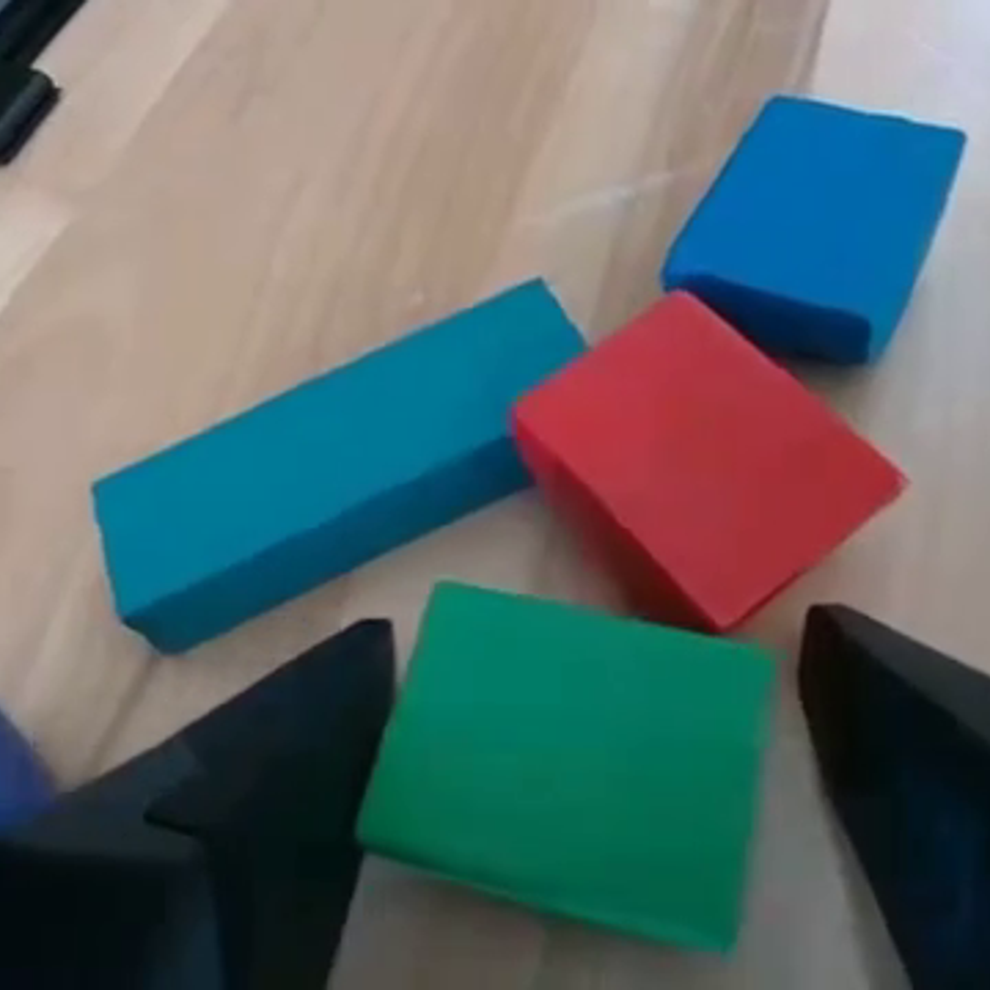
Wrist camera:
Q1. From the camera's view, which side of the red block seen at (x=708, y=452) should you push, right or left, to slide it away from the long teal bar?
A1. left

Q2. If the long teal bar and the red block seen at (x=708, y=452) were packed in a box in reverse order from how the photo shows them, which side would the red block seen at (x=708, y=452) be on, left or right?
A2. left

